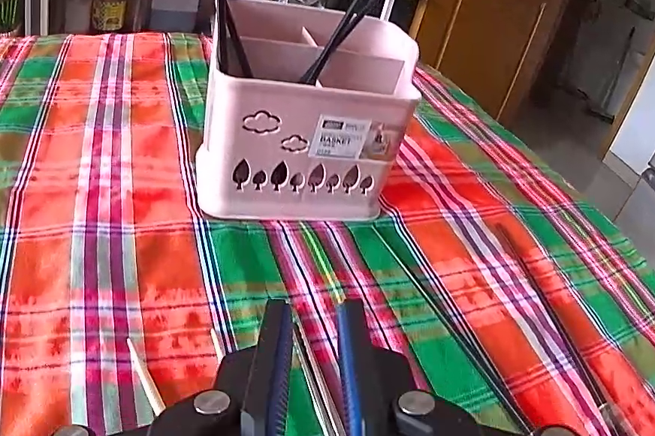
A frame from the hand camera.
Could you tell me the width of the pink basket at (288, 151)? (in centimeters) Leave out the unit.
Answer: 14.1
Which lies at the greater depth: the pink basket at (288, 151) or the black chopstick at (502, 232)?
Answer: black chopstick
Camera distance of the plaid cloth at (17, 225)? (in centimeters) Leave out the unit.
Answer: 26.8
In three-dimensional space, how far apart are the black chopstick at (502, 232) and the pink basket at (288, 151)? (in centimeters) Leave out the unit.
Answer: 21.5
